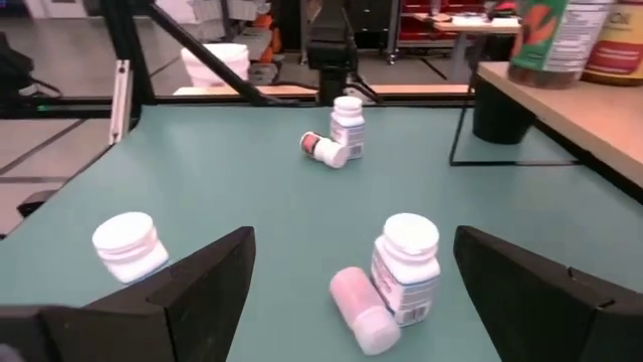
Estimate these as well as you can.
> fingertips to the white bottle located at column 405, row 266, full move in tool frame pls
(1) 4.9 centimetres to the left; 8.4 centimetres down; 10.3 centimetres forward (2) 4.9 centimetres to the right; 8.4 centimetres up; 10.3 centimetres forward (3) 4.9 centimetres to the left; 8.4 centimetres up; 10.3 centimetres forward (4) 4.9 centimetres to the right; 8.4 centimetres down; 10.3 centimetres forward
(4) 4.9 centimetres to the right; 8.4 centimetres down; 10.3 centimetres forward
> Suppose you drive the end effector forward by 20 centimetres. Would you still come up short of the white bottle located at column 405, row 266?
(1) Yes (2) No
(2) No
